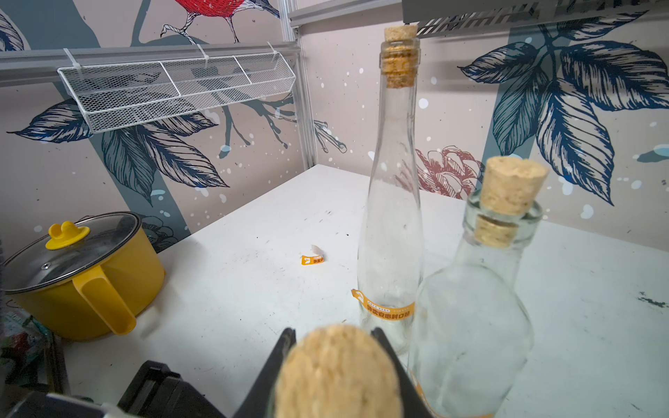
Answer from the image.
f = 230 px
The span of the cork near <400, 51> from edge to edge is 0.027 m.
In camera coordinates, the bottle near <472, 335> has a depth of 0.127 m.
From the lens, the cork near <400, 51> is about 0.162 m away.
